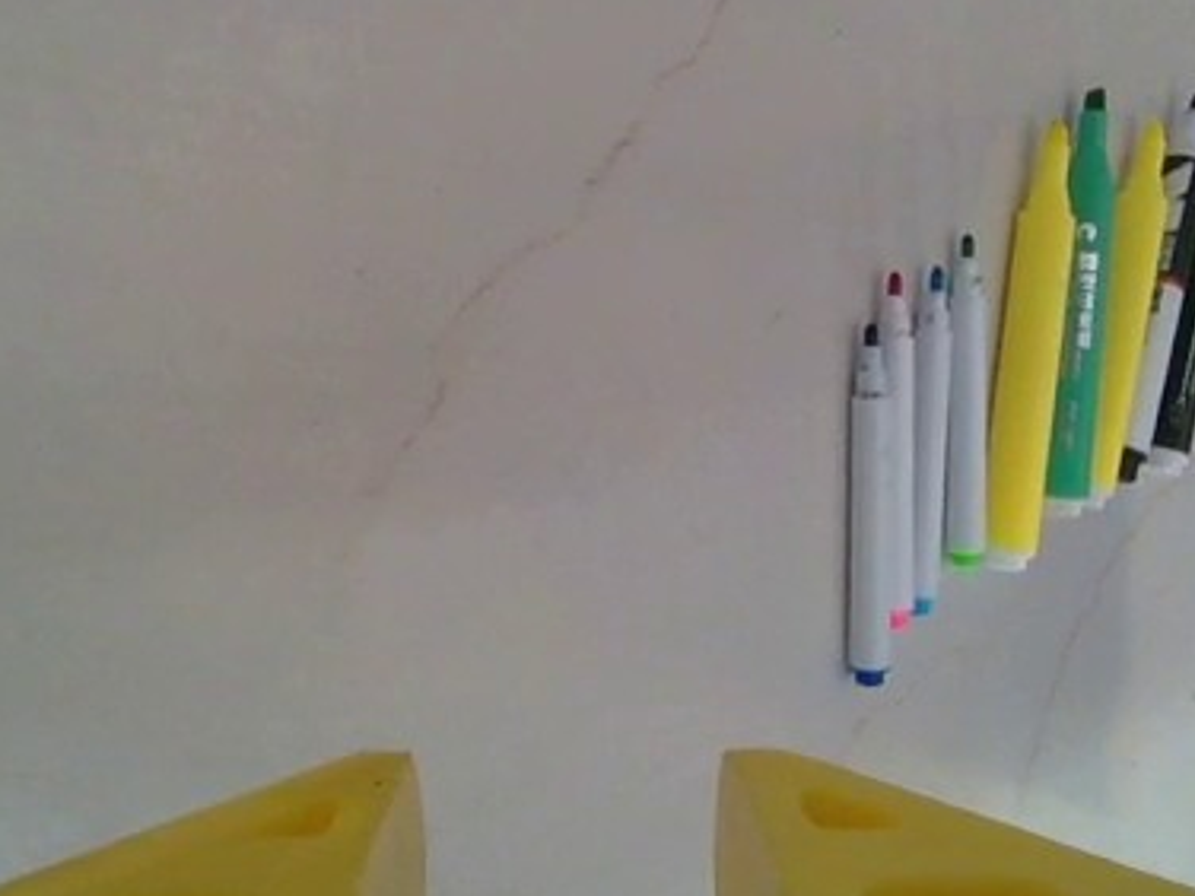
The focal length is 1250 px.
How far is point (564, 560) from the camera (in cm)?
23.6
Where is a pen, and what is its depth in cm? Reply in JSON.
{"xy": [967, 284], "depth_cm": 32.1}
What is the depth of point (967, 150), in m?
0.33
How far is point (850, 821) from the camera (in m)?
0.08
